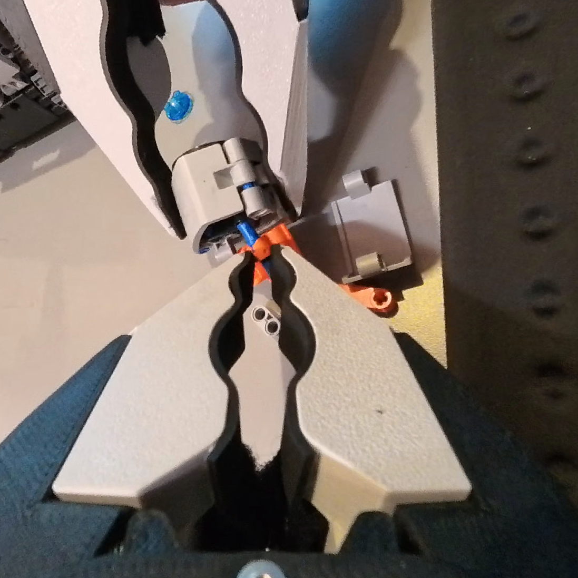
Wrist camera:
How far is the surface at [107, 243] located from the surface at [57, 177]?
73 millimetres
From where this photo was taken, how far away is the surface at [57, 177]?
261 millimetres
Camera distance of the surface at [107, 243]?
228 millimetres
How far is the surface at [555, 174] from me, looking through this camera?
125 millimetres
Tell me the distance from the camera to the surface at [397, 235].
155 millimetres
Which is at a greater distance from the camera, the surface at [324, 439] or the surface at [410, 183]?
the surface at [410, 183]
